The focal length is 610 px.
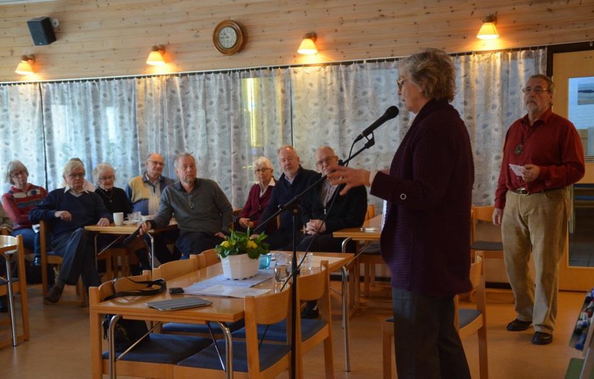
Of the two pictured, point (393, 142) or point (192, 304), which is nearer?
point (192, 304)

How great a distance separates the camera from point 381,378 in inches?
135

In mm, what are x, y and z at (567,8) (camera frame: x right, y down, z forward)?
(2336, -1561, 5270)

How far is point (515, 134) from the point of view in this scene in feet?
13.5

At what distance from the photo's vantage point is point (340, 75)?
5.98m

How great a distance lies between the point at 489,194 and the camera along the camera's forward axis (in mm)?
5586

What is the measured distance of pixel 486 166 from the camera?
559cm

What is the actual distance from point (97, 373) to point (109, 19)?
5.27 m

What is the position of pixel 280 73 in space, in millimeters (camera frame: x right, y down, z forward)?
(-172, -1169, 6180)

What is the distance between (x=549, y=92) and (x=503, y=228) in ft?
3.08

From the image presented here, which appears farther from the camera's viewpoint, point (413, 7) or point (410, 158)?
point (413, 7)

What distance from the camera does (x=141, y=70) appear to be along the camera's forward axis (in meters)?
6.71

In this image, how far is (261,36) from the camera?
20.5 feet

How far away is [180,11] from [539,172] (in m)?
4.27

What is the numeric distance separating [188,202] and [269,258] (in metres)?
2.41

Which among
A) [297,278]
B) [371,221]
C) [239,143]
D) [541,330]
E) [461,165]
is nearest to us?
[461,165]

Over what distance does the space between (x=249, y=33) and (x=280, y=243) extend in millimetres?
2311

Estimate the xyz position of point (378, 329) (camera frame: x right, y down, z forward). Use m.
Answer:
(0.58, 1.01, 4.40)

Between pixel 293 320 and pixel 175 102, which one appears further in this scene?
pixel 175 102

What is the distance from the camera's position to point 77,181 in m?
5.58

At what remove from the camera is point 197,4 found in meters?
6.45

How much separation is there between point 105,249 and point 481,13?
397 cm

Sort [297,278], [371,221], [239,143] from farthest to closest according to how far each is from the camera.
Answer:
[239,143] → [371,221] → [297,278]
